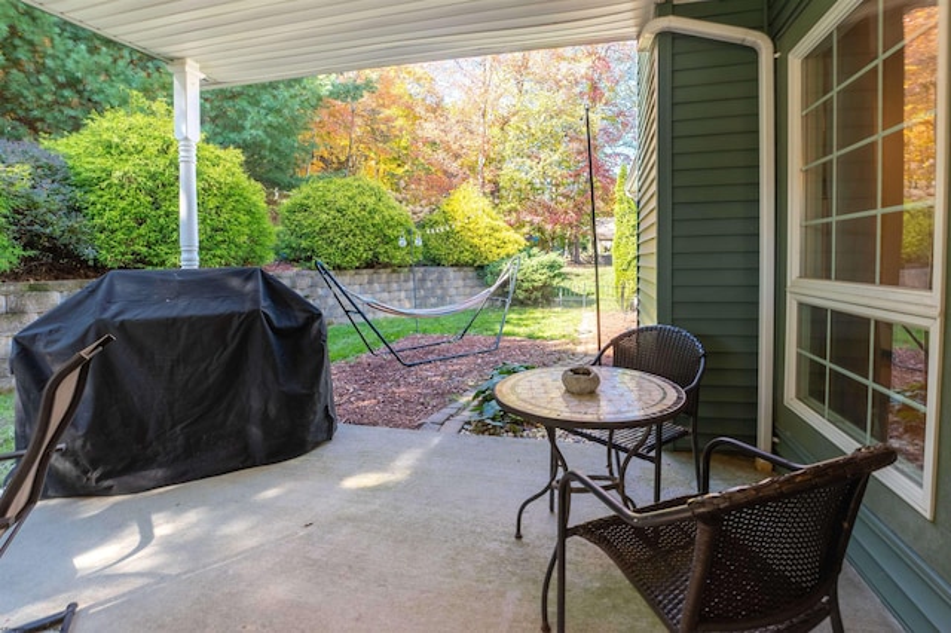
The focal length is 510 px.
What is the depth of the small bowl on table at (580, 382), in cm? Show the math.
Endpoints: (561, 380), (600, 380)
Physical span ~ 13.3 cm
Span in pixels = 600 - 561 = 39 px
Depth = focal length * physical span / span in pixels = 510 * 13.3 / 39 = 173.9 cm
